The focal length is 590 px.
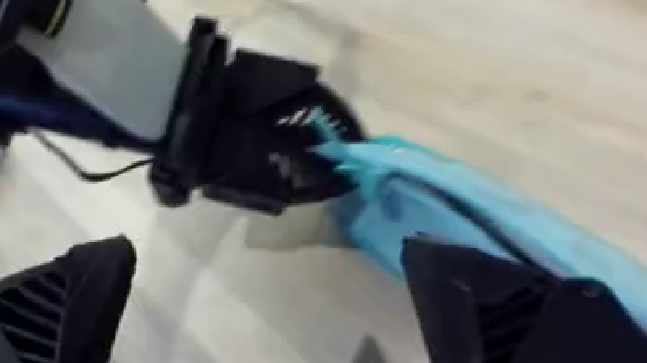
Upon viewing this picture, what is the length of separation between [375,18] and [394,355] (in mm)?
269

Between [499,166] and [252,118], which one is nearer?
[252,118]

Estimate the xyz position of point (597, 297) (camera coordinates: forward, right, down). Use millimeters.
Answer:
(146, 64, 28)

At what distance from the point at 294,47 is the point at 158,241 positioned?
20.4 cm

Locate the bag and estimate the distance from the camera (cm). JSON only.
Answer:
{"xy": [499, 233], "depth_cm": 32.2}

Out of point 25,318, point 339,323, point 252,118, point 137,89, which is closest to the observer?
point 25,318

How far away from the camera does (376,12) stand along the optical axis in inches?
19.54

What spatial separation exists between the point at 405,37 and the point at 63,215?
35.2 centimetres

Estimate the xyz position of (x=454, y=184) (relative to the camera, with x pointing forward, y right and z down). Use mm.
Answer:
(326, 69, 2)

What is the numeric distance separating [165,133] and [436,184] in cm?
15.0

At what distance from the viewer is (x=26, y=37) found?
0.764 feet

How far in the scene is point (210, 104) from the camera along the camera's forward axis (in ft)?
1.052

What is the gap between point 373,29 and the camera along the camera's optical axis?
49.1cm

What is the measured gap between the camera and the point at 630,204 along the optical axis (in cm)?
37.3

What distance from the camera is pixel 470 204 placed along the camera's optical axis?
32.3 cm

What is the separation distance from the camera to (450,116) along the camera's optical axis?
436 millimetres

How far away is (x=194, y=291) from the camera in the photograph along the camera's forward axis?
1.515ft
